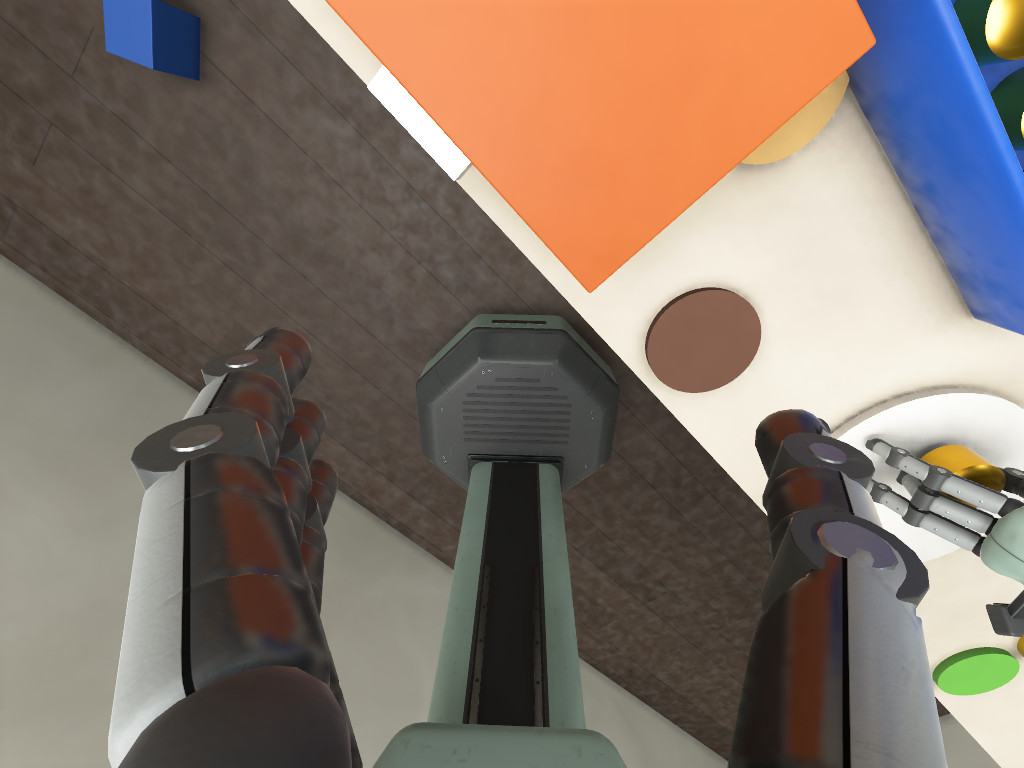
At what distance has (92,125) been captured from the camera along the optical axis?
1.040 metres

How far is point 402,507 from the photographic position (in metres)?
1.569

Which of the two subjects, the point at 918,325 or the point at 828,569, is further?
the point at 918,325

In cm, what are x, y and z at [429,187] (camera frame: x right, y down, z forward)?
(-20.6, -49.1, 107.9)

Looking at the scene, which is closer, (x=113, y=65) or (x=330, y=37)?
(x=330, y=37)

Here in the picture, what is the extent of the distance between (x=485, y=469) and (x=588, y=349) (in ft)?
1.356

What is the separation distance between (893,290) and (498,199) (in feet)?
1.256

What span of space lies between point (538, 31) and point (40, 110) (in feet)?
4.797

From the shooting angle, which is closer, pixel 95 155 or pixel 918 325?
pixel 918 325

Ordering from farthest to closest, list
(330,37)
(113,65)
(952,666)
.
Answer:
(113,65)
(952,666)
(330,37)

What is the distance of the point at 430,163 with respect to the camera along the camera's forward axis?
41.51 inches

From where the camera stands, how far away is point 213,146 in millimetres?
1052

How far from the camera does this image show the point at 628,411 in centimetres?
135.5

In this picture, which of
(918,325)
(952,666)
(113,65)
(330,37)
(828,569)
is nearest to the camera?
(828,569)

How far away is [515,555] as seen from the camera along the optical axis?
0.854 metres

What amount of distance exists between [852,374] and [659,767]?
222.4 centimetres

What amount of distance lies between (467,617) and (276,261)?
102.3 cm

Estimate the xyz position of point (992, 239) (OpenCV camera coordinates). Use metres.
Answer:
(0.360, -0.108, 0.324)

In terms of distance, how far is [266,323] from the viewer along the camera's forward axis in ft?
4.130

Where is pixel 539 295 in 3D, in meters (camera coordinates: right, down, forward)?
(0.076, -0.245, 1.195)

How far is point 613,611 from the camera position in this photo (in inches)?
70.66

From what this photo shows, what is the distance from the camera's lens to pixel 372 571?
1431 mm

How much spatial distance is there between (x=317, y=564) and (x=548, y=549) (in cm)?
82.0
